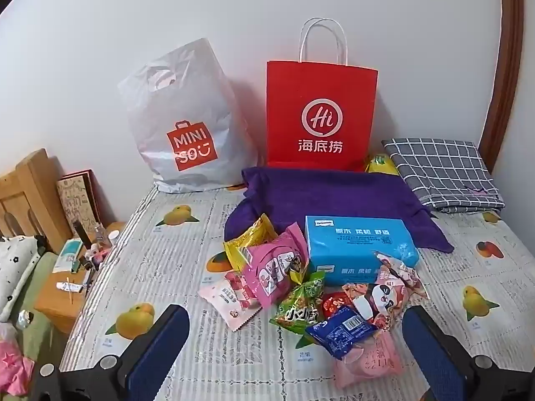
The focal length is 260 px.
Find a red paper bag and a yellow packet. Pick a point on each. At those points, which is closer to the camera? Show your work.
Red paper bag: pixel (320, 107), depth ≈ 47.2 cm
Yellow packet: pixel (259, 233), depth ≈ 35.4 cm
Comparison: 35.4 < 47.2
Closer: yellow packet
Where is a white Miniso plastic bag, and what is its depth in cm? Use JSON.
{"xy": [186, 118], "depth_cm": 42.0}
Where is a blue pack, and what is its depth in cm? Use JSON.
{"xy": [343, 244], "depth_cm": 32.9}
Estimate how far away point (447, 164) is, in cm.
59.5
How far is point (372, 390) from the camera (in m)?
0.229
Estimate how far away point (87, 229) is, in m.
0.641
